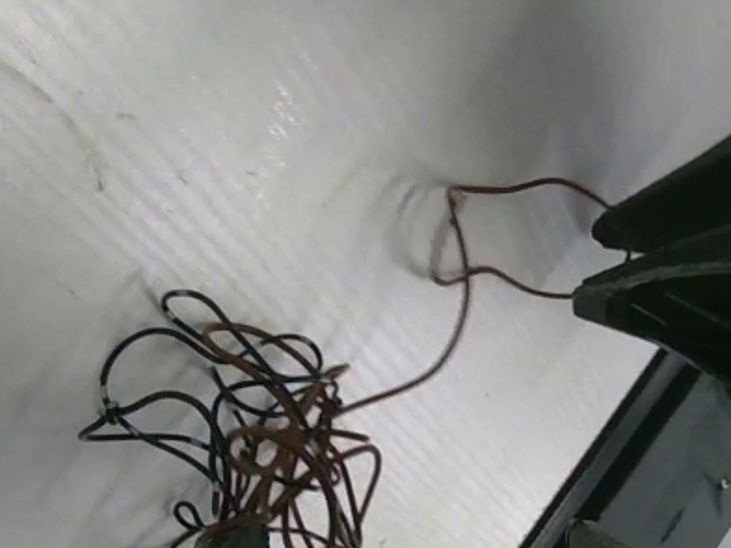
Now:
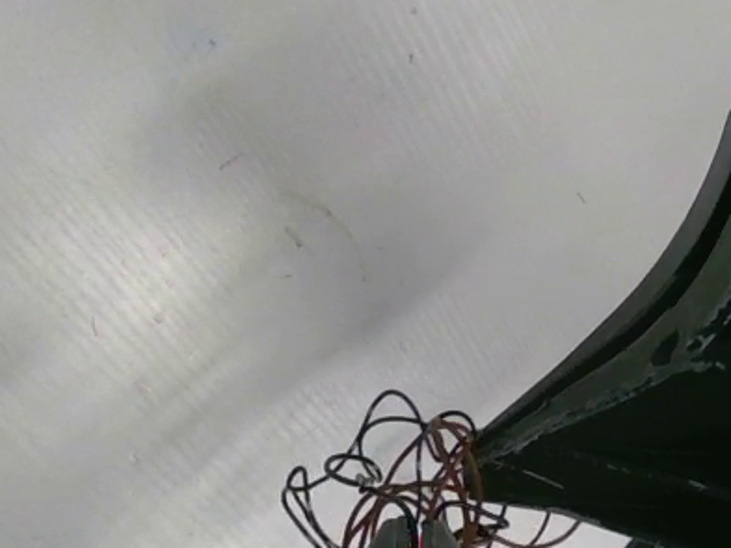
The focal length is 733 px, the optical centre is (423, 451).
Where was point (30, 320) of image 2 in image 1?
out of view
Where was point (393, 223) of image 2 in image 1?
[140, 60]
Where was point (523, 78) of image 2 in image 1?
out of view
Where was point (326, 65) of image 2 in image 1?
out of view
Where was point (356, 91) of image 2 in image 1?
out of view
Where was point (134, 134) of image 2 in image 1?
out of view
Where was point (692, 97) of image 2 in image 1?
out of view
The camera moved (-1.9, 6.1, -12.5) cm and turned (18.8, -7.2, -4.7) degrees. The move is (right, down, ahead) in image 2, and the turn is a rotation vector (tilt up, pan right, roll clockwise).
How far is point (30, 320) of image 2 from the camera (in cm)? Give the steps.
In image 1: out of view, so can't triangulate
Depth ≈ 22.7 cm
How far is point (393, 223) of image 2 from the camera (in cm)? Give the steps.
In image 1: (140, 60)
Lens distortion: small
Corrected for the turn = (140, 60) rotated by (-18.8, 7.2, 4.7) degrees = (285, 324)
Disparity in x = 285 - 393 = -108 px
Pixels from centre = 285 - 423 = -138 px
Depth = (focal length × move right - pixels from centre × move ahead) / disparity = (733 × (-1.9) - (-138) × (-12.5)) / (-108) = (-1392.7 - 1725) / (-108) = -3117.7 / (-108) = 28.9 cm
